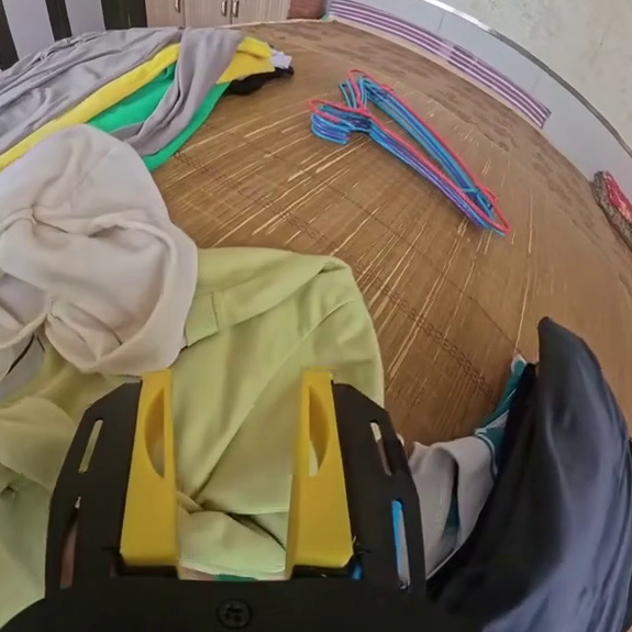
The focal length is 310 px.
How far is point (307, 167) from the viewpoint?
1.491 feet

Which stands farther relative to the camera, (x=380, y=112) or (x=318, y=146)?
(x=380, y=112)

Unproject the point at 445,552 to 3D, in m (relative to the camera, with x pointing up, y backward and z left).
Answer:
(-0.192, -0.209, -0.127)

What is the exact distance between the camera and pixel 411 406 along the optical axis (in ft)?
1.001

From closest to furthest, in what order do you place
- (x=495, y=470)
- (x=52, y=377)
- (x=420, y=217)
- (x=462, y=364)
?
1. (x=52, y=377)
2. (x=495, y=470)
3. (x=462, y=364)
4. (x=420, y=217)

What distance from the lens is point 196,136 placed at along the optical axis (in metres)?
0.437

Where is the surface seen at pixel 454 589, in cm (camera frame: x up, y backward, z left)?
(-17.2, -14.7, -10.9)

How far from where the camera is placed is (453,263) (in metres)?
0.446

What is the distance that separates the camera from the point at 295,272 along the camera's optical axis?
0.290 m

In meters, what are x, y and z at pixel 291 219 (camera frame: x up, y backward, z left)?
(0.121, -0.382, 0.026)

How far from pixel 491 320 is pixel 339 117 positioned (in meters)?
0.423

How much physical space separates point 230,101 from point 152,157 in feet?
0.875

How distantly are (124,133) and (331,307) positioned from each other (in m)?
0.389

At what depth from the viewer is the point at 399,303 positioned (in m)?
0.366

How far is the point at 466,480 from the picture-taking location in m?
0.233

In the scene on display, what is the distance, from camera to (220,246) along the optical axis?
32.9 cm

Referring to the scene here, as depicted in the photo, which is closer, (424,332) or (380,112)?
(424,332)

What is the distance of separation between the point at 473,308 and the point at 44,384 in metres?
0.516

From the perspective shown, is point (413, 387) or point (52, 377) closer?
point (52, 377)

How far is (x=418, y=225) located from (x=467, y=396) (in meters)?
0.255

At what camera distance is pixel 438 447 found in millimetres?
242

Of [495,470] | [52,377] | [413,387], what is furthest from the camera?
[413,387]

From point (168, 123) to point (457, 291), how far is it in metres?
0.491
